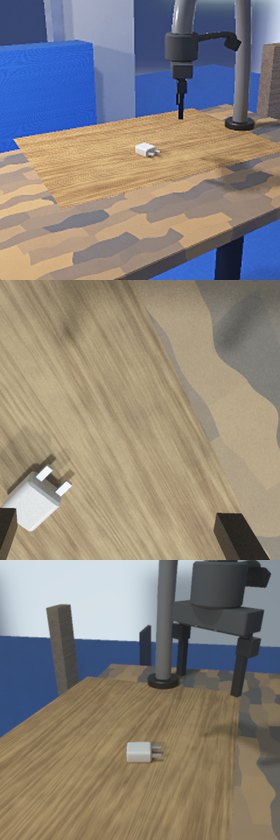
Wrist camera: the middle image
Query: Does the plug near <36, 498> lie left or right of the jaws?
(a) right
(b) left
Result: (b) left
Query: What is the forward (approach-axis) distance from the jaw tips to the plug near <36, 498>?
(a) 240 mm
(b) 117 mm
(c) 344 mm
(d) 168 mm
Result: (b) 117 mm
